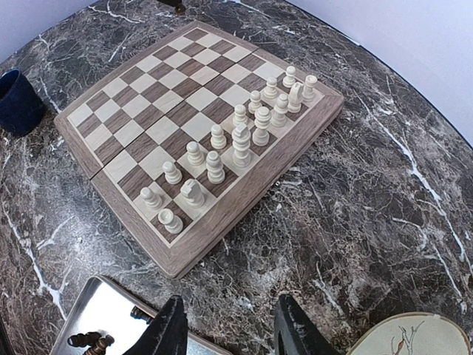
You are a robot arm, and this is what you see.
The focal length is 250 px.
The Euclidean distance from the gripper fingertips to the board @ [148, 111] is 25.7 centimeters.
